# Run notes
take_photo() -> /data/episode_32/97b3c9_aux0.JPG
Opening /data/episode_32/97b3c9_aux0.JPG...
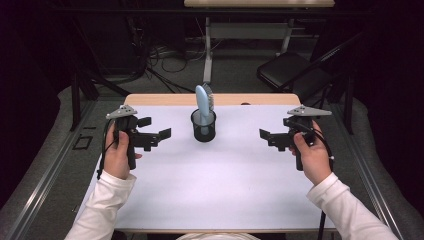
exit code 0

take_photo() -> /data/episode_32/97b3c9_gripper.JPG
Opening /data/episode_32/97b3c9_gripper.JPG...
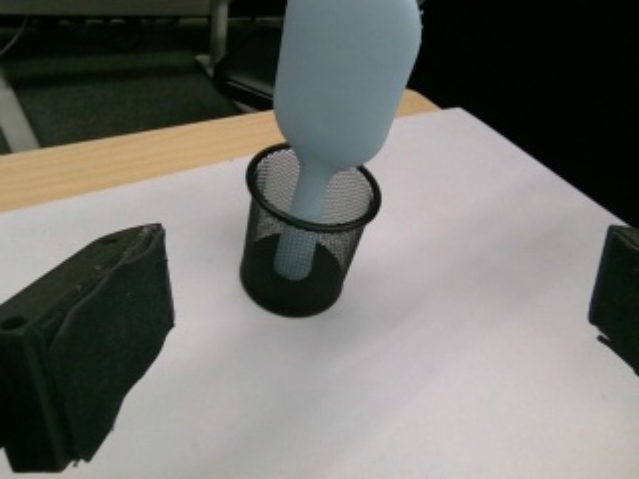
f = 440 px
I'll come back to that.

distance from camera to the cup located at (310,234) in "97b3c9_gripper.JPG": 26.7cm
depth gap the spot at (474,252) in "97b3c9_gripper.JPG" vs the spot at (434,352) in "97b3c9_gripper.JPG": 9.2cm
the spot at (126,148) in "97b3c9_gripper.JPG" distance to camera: 45.8cm
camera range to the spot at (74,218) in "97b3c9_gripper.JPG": 35.6cm
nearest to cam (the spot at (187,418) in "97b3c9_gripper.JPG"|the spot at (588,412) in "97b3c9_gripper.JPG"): the spot at (187,418) in "97b3c9_gripper.JPG"
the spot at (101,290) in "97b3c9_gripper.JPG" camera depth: 7.0cm
